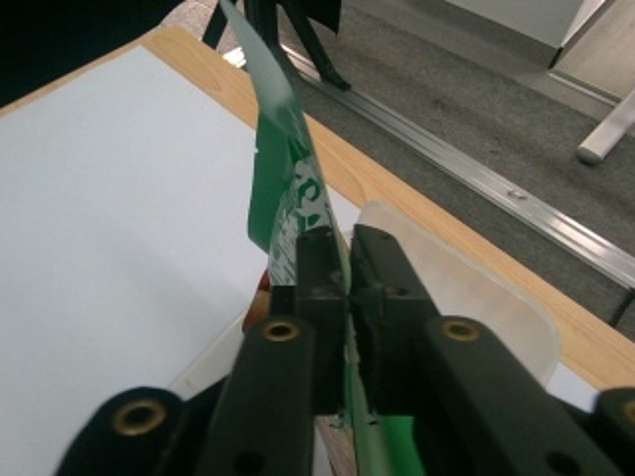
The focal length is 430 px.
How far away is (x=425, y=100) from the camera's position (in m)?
1.351

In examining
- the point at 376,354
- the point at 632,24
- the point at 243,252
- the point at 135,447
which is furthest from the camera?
the point at 632,24

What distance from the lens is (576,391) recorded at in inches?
11.21

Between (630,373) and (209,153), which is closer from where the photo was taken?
(630,373)

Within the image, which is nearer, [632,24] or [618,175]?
[618,175]

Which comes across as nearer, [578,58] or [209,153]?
[209,153]

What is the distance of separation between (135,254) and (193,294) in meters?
0.060

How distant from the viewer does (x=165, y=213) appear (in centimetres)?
35.5

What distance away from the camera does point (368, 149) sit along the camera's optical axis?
1.247 m

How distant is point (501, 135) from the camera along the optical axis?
127.3 centimetres

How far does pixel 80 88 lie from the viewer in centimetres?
43.3

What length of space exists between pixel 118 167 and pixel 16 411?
0.208 metres

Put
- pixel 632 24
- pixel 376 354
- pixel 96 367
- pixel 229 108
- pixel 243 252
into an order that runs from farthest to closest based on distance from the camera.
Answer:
pixel 632 24 → pixel 229 108 → pixel 243 252 → pixel 96 367 → pixel 376 354

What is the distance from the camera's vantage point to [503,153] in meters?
1.238

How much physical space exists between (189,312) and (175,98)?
9.14 inches

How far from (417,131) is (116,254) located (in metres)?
1.100

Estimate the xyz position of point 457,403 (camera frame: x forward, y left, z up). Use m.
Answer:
(0.058, -0.019, -0.022)

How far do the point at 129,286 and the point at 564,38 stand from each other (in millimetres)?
1512

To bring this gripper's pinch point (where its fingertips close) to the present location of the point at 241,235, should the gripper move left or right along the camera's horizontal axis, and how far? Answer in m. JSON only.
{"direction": "left", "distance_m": 0.067}

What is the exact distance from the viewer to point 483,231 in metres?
1.102

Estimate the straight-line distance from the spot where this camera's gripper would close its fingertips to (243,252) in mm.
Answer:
234

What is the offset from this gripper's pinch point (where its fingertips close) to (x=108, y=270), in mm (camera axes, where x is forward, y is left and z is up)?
(214, 167, -17)

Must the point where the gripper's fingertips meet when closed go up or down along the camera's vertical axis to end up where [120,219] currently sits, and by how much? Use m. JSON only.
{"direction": "up", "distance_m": 0.024}

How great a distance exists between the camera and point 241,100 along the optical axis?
1.461 ft

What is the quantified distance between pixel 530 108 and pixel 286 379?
1494mm

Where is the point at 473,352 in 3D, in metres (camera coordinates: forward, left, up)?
(0.066, -0.024, -0.017)

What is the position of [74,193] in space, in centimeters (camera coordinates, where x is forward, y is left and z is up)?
(36.4, 21.0, 3.9)
